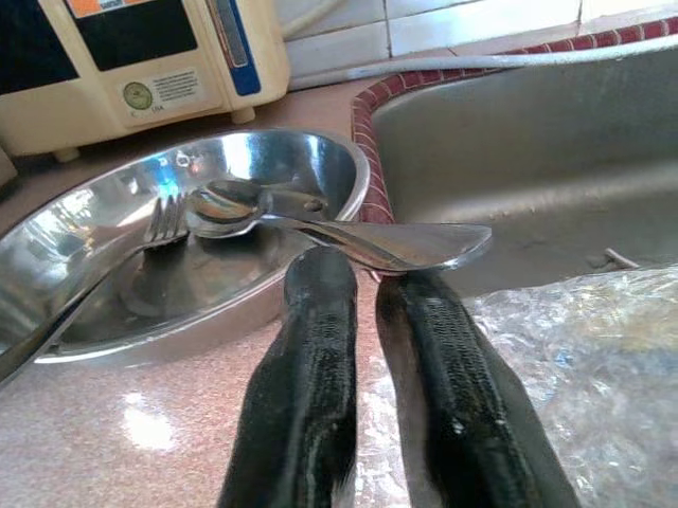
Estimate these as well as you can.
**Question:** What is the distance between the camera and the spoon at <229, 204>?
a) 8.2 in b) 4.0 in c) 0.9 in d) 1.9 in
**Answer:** a) 8.2 in

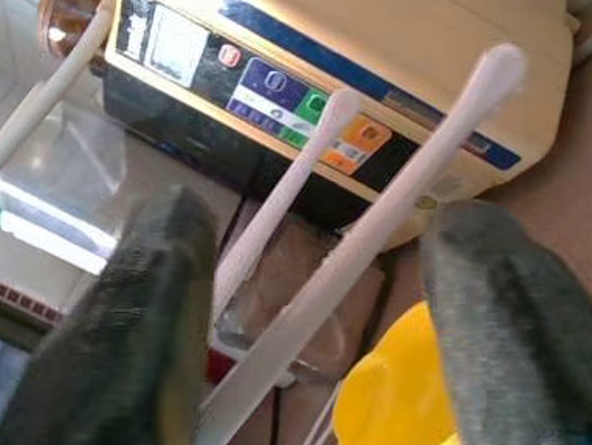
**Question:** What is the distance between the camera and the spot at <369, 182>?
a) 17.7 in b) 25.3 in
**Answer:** a) 17.7 in

